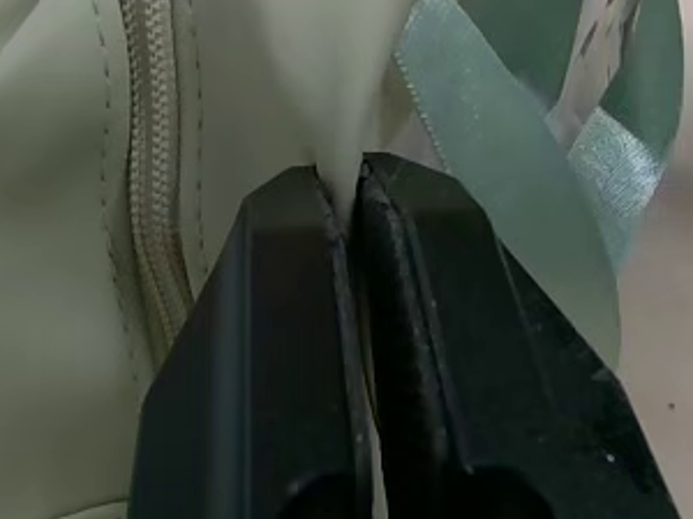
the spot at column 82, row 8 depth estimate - 11.2 cm.
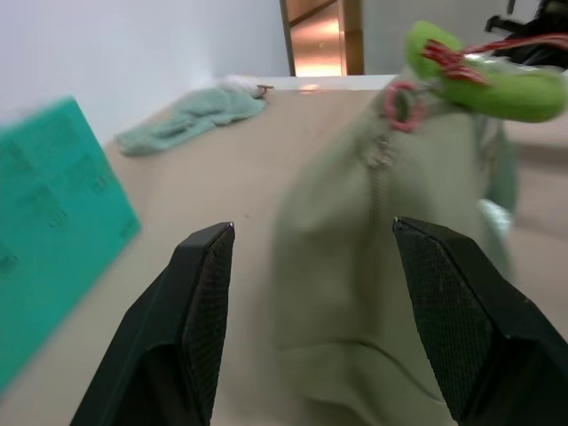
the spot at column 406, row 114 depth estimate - 14.6 cm.
